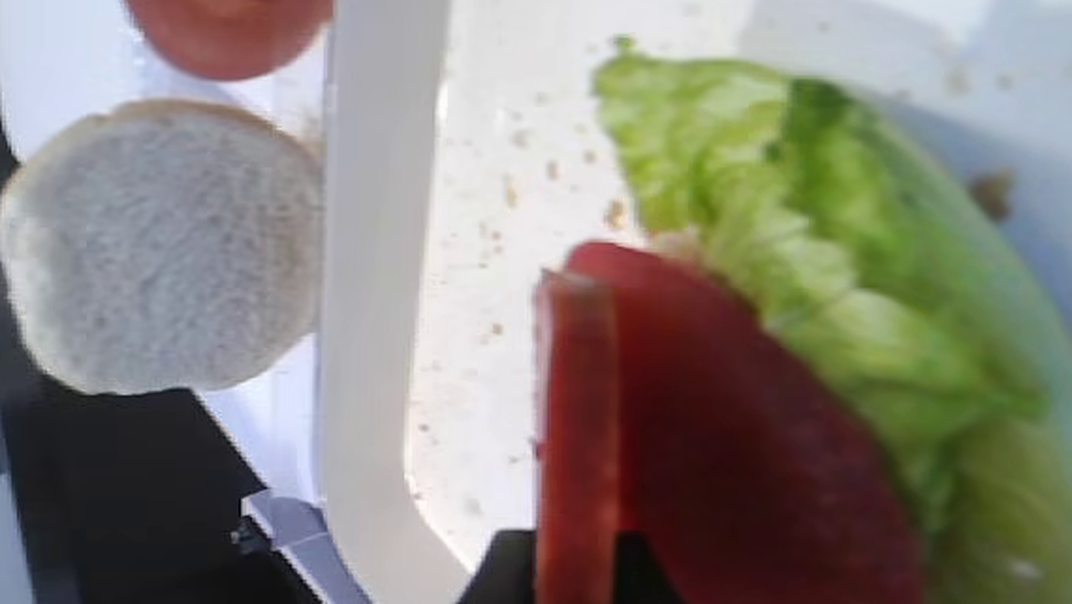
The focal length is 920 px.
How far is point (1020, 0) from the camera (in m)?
0.115
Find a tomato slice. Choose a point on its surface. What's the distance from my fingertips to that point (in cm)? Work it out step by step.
Where the fingertips would meet: at (571, 603), depth: about 11.9 cm
Tomato slice: at (758, 492), depth: about 11.2 cm
Forward = object depth - fingertip depth = 11.2 - 11.9 = -0.7 cm
Right of the fingertips: about 2.3 cm
Down from the fingertips: about -1.6 cm
Straight-line distance = sqrt(forward^2 + right^2 + down^2) = sqrt((-0.7)^2 + 2.3^2 + (-1.6)^2) = 2.9 cm
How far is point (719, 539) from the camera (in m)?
0.114
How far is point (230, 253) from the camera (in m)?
0.248
